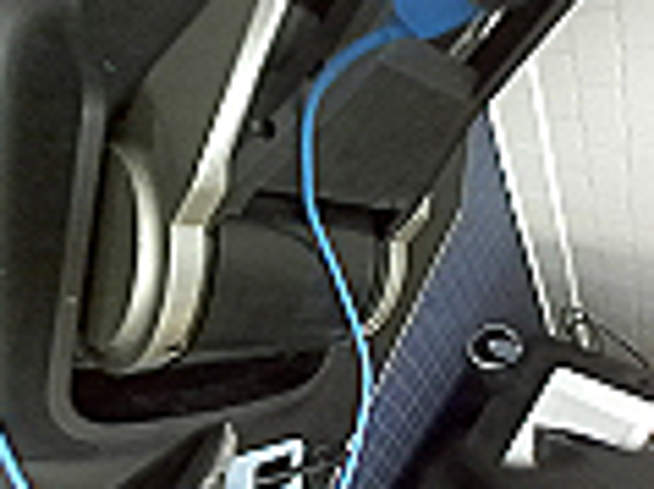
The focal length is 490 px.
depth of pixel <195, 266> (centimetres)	21.3
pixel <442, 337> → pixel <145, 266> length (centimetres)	110.8
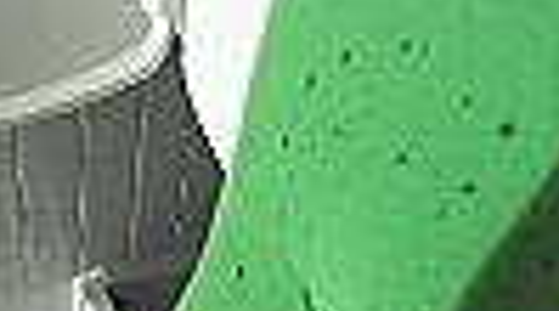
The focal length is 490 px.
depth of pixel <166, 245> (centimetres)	88.8
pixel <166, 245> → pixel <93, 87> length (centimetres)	61.9
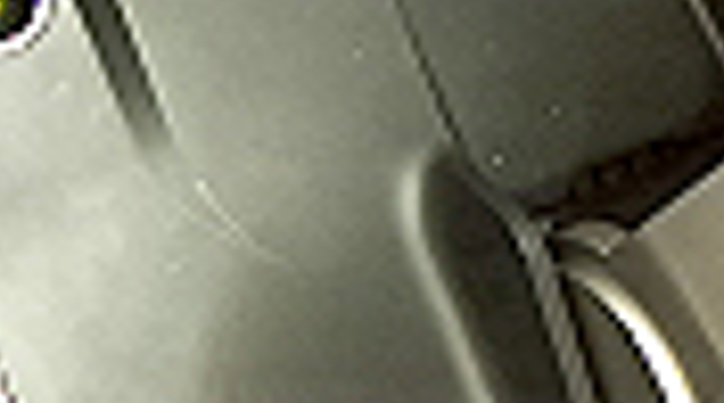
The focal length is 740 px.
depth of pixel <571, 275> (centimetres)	30.5
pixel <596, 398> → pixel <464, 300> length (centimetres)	7.0
